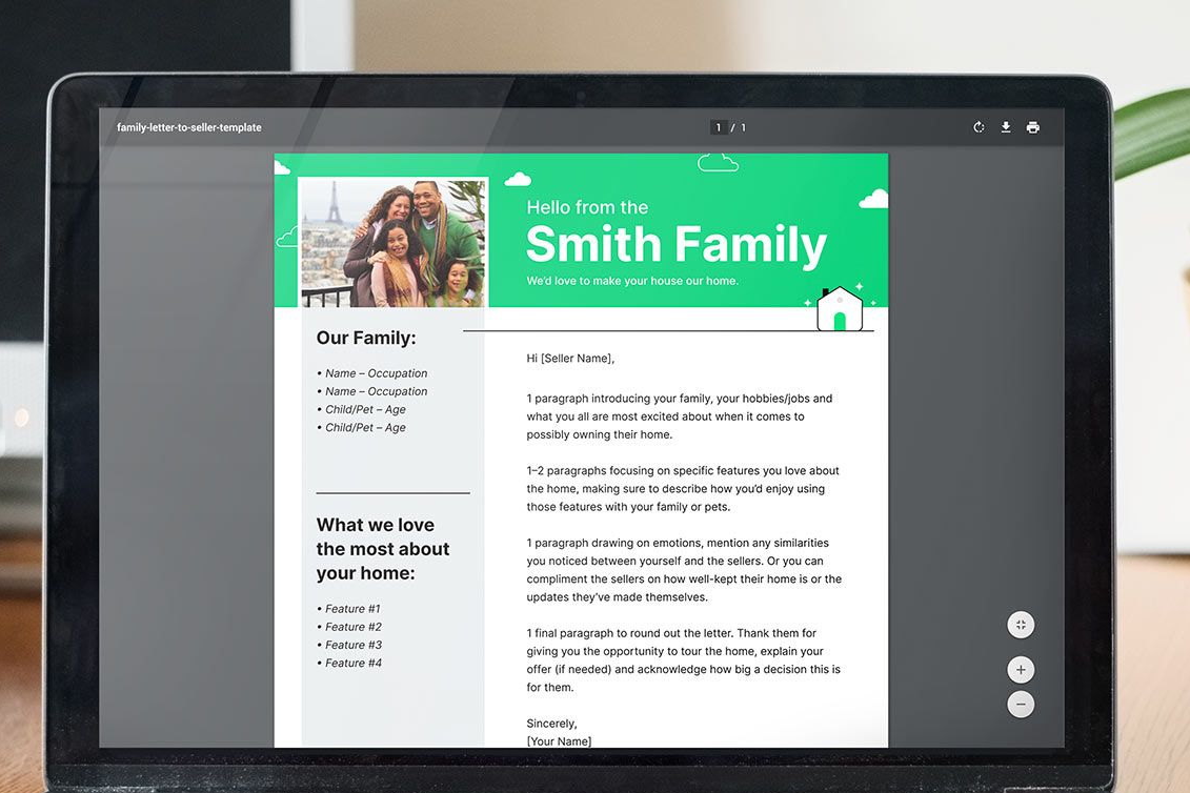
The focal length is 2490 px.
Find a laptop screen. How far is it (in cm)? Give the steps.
Pixel: (584, 431)
Edge pixels: (58, 439), (1059, 439)
Size in pixels = 1059 - 58 = 1001 px
Real size ≈ 32.5 cm
Distance from the camera = focal length * real size / size in pixels = 2490 * 32.5 / 1001 = 80.8 cm
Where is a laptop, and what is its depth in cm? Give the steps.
Pixel: (575, 630)
Edge pixels: (47, 769), (1103, 482)
Size in pixels = sqrt((1103 - 47)^2 + (769 - 482)^2) = 1094 px
Real size ≈ 35.4 cm
Distance from the camera = focal length * real size / size in pixels = 2490 * 35.4 / 1094 = 80.6 cm
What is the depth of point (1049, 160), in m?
0.808
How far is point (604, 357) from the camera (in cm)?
81.0
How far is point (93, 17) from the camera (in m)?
0.960
